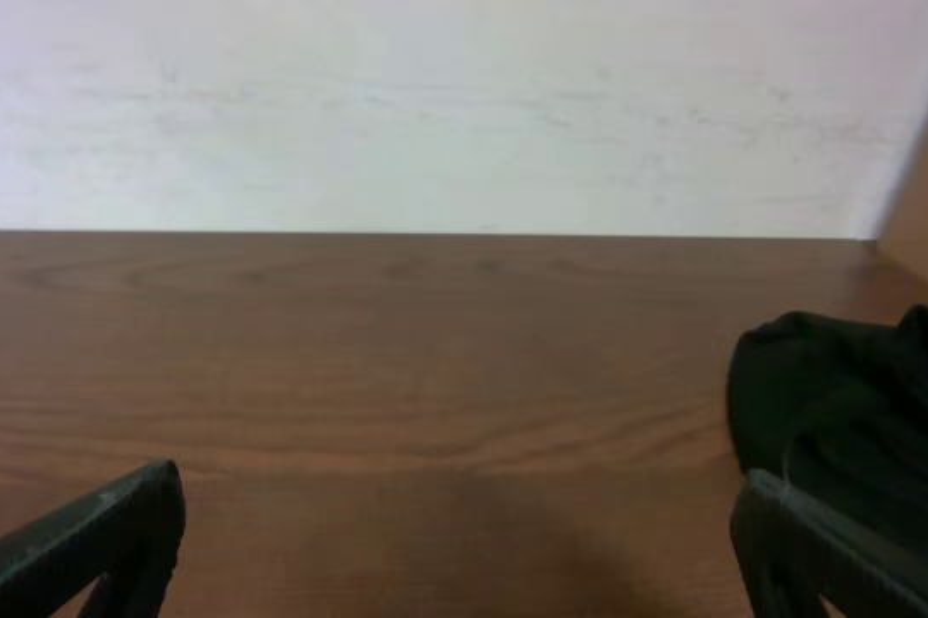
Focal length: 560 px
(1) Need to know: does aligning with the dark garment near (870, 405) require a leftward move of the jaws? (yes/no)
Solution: no
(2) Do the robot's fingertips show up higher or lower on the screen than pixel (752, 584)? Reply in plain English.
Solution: In the image, the robot's fingertips appear higher than pixel (752, 584).
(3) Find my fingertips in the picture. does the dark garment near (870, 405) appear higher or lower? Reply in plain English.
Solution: The dark garment near (870, 405) is higher in the picture.
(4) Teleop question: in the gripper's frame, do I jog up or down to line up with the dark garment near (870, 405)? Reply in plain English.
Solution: In the gripper frame, the vertical direction toward the dark garment near (870, 405) is down.
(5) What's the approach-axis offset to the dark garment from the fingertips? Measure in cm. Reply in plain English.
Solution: Ignoring sideways offset, the dark garment is ahead of the fingertips along the gripper's axis by 20.5 cm.
